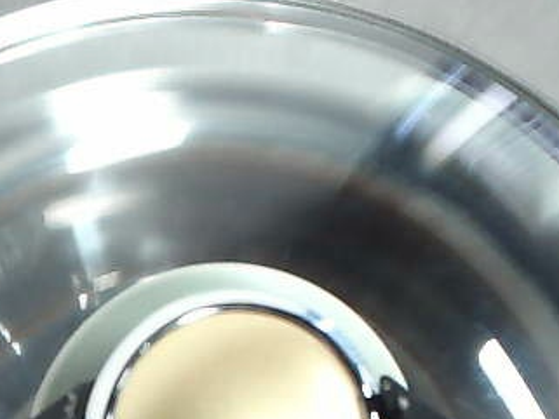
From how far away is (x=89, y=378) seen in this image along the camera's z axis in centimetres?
12.5

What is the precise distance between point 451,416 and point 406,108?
0.264ft

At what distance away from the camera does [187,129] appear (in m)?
0.21

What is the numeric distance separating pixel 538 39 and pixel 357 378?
15.36 inches

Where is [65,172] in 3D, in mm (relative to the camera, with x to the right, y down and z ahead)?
(-56, -10, 203)

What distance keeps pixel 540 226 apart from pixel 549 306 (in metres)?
0.02

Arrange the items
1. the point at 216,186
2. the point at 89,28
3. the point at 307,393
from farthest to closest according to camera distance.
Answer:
1. the point at 216,186
2. the point at 89,28
3. the point at 307,393

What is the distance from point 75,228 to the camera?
21.0cm

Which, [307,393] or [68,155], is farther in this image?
[68,155]

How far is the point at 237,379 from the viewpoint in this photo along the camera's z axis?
105 millimetres

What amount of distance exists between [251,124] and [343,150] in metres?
0.03

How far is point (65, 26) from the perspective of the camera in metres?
0.19

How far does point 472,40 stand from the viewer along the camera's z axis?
45.1 cm

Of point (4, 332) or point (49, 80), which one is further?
point (4, 332)

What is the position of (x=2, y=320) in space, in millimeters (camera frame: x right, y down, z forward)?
(-76, 31, 212)

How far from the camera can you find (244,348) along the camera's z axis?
0.353ft

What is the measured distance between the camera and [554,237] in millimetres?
194

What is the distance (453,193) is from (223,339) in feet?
0.36

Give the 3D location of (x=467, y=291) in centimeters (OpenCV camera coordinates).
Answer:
(4.8, 2.1, 20.5)

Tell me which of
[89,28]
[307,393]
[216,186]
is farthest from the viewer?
[216,186]

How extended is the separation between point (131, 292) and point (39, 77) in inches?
3.20

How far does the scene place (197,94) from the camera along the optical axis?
0.20 meters

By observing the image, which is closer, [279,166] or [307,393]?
[307,393]
